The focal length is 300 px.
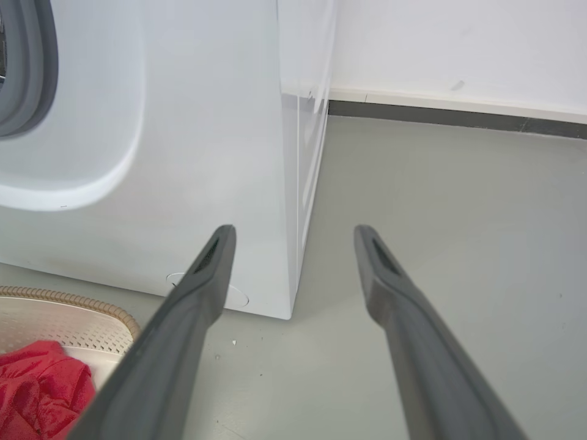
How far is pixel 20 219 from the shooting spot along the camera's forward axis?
342 mm

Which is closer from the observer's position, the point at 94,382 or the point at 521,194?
the point at 94,382

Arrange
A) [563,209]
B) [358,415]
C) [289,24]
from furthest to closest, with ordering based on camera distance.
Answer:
[563,209] → [358,415] → [289,24]

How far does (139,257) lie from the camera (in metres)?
0.363

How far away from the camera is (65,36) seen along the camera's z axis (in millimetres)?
181

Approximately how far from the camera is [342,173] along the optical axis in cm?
68.0

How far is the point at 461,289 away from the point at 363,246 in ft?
1.569

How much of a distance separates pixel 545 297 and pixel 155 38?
0.618 m

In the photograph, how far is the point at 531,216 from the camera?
1.912ft

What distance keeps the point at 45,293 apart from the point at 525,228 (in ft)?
2.494

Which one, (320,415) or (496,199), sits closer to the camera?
(320,415)

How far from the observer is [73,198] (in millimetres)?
296

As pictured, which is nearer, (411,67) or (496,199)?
(496,199)

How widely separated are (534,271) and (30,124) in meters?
0.707

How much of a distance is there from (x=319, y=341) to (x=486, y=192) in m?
0.469

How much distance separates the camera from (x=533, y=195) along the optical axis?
24.22 inches

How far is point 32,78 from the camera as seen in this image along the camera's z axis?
20.5cm

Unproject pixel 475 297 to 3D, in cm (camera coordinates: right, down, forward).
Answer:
(29.1, 12.4, 48.5)

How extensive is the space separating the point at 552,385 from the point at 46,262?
74.9cm

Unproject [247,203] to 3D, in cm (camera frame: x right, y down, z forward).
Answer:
(-3.8, -1.4, 24.5)

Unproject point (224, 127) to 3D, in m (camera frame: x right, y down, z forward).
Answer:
(-0.044, -0.059, 0.189)

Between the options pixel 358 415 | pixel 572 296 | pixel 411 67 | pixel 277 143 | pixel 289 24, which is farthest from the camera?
pixel 411 67

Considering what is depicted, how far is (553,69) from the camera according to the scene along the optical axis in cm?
62.7
